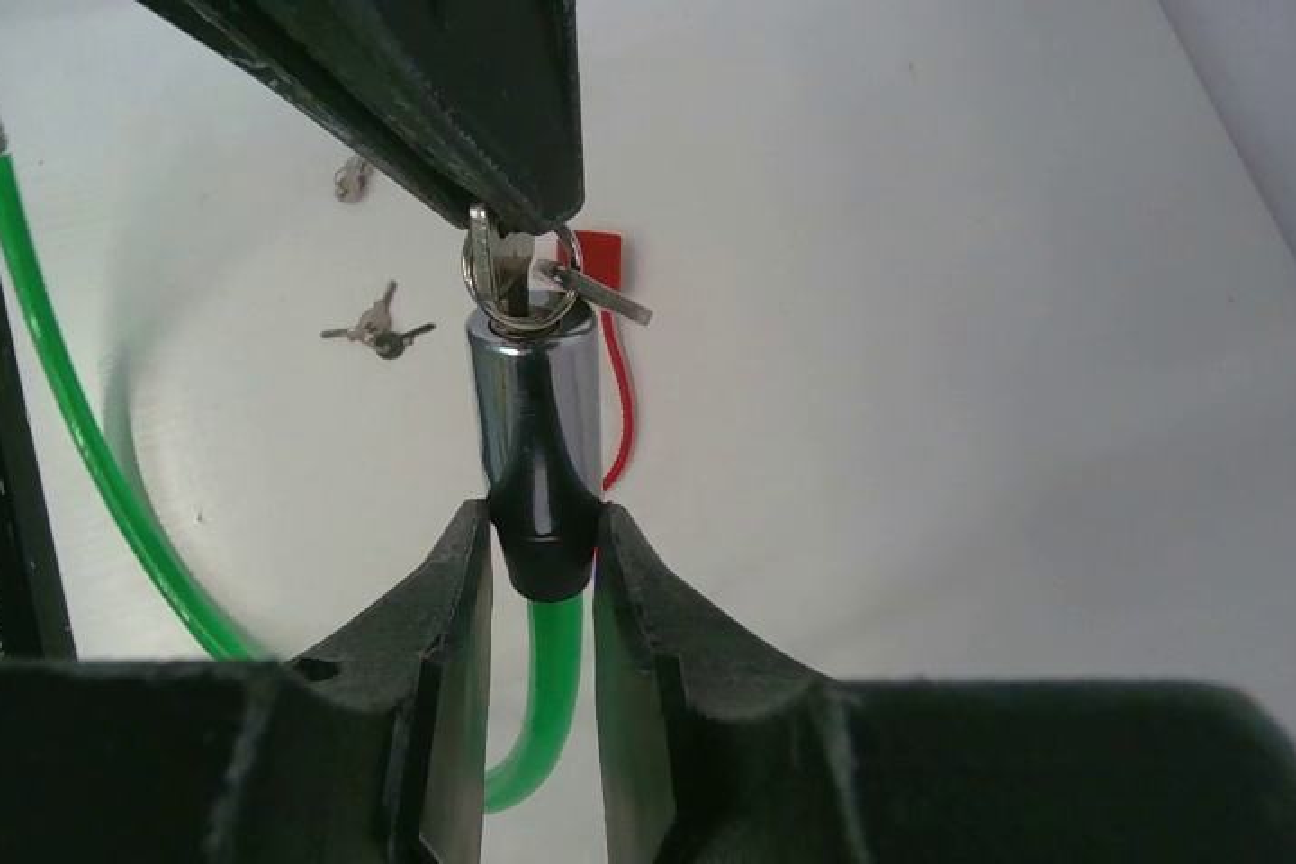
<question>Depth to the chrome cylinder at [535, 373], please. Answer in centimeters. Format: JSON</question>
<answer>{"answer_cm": 11.9}</answer>
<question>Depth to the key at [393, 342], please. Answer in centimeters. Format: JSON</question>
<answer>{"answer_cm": 40.5}</answer>
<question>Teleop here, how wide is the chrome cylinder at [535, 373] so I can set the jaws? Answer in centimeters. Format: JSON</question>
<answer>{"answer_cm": 2.0}</answer>
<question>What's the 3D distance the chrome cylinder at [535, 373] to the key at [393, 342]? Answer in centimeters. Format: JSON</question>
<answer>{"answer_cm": 30.0}</answer>
